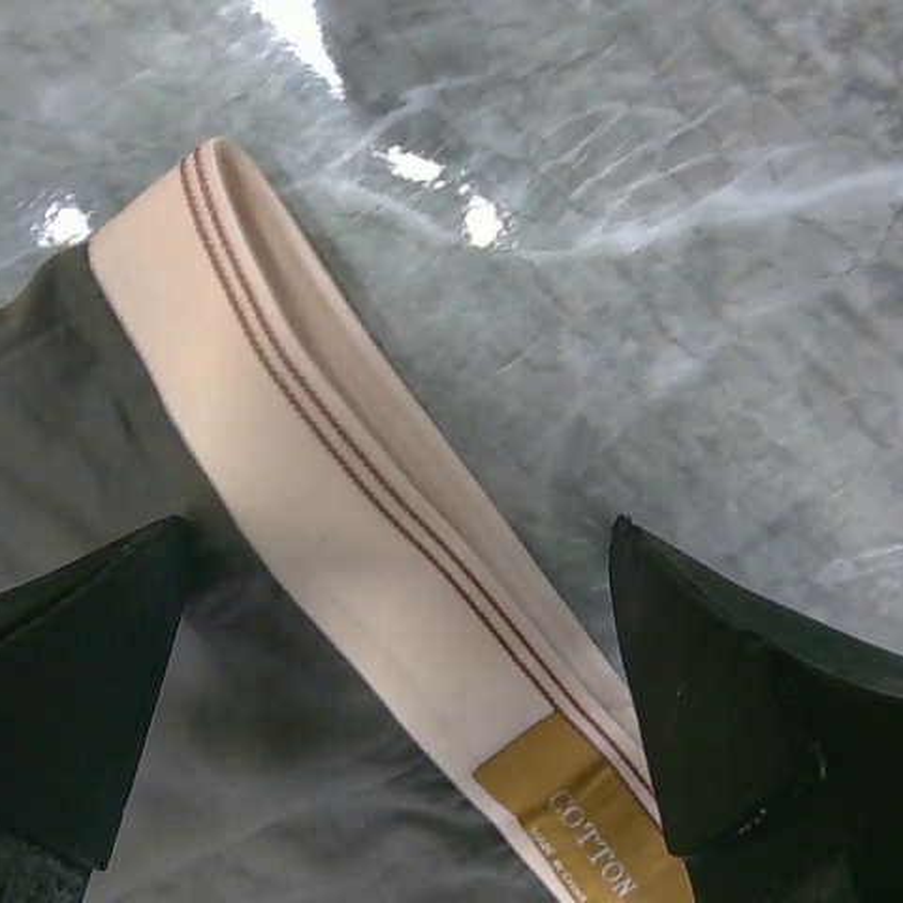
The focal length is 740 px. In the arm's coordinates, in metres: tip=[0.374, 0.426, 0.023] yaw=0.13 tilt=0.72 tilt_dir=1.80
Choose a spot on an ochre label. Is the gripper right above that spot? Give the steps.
Ochre label: pixel (580, 813)
Where the gripper would land: (394, 539)
Offset right in the picture: about 0.039 m
Offset up in the picture: about -0.061 m
Picture right, in the arm's axes = (cos(yaw), sin(yaw)) = (cos(0.13), sin(0.13)) = (0.992, 0.130)
Picture up, in the arm's axes = (-sin(yaw), cos(yaw)) = (-0.130, 0.992)
Move = offset right * picture right + offset up * picture up = 0.039 * (0.992, 0.130) + (-0.061) * (-0.130, 0.992) = (0.047, -0.055) m
Target = tip + move = (0.374, 0.426) + (0.047, -0.055) = (0.421, 0.371) m
Length of the move = sqrt(0.047^2 + (-0.055)^2) = 0.072 m
Lined up (within 0.02 m)? 0.072 >= 0.02, so no
